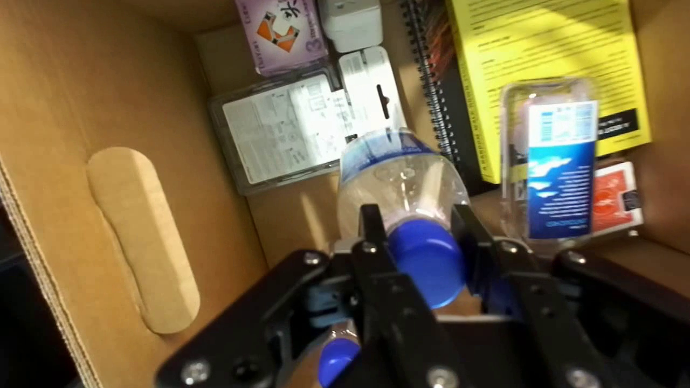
true width of the blue label near <561, 122>: 4.9 cm.
longest extent of the blue label near <561, 122>: 10.3 cm.
d(the blue label near <561, 122>, the cardboard box near <109, 84>): 29.9 cm.
far object the blue label near <561, 122> vs the cardboard box near <109, 84>: The blue label.
